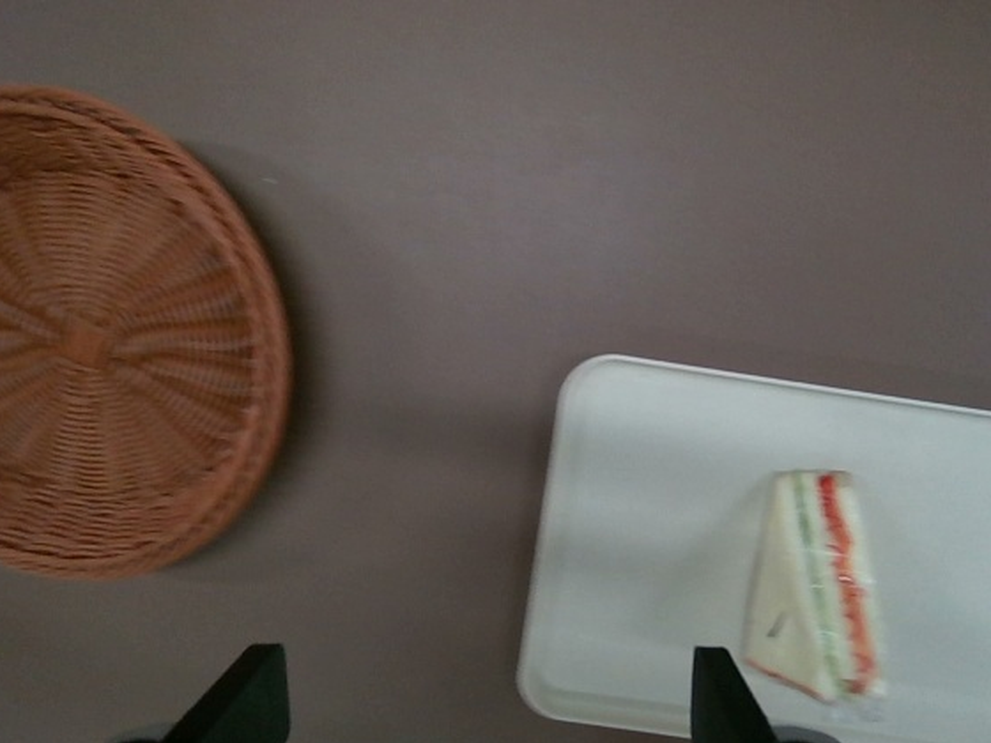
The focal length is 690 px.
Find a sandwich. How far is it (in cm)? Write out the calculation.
Position in the image: (823, 584)
Edge pixels: (793, 471), (816, 698)
Span in the image = √((816 - 793)² + (698 - 471)²) = 228 px
True span ≈ 14.3 cm
Distance = focal length × true span / span in the image = 690 × 14.3 / 228 = 43.3 cm
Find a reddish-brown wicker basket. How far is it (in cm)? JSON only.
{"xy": [101, 338], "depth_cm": 44.4}
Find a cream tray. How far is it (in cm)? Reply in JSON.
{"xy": [648, 529], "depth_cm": 47.2}
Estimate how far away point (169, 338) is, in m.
0.442
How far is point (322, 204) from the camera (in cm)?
43.7
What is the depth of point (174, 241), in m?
0.429
